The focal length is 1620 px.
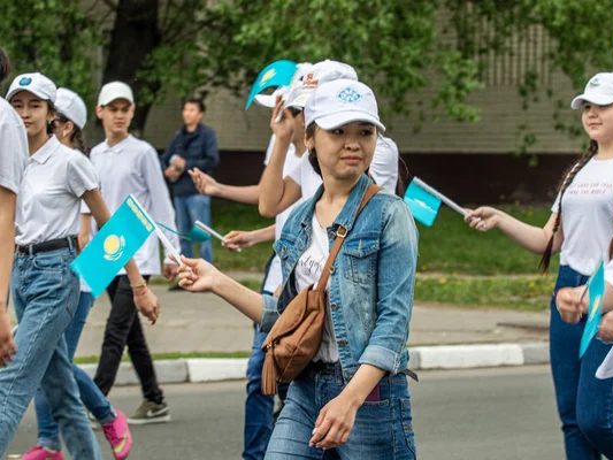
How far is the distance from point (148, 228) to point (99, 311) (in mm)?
10580

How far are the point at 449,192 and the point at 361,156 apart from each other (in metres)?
25.6

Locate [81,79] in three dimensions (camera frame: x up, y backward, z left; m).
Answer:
(2.03, -21.93, 3.05)

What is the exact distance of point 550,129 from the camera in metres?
30.1

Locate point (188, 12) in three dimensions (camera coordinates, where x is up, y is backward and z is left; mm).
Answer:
(3413, -25404, 1855)

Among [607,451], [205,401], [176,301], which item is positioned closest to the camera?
[607,451]

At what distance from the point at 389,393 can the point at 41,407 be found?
3770 mm

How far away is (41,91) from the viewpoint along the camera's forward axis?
740 centimetres

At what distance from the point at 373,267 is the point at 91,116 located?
20299 millimetres

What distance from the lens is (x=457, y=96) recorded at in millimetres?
22705

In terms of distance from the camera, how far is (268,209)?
7.65 meters

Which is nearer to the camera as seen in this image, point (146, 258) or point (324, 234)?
point (324, 234)

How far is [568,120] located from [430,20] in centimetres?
767

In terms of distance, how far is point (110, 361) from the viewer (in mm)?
9689

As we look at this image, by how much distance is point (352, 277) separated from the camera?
4.80 metres

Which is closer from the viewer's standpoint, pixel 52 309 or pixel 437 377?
pixel 52 309

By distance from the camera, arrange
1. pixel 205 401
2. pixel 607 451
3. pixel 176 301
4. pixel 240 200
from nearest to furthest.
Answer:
1. pixel 607 451
2. pixel 240 200
3. pixel 205 401
4. pixel 176 301

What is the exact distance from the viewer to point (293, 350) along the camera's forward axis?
15.8 feet

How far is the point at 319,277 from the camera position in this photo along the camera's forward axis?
195 inches

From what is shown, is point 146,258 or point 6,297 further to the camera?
point 146,258

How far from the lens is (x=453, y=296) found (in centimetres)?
1682

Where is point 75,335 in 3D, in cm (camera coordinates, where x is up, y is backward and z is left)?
(-56, -861, 123)

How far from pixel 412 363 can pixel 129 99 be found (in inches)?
140
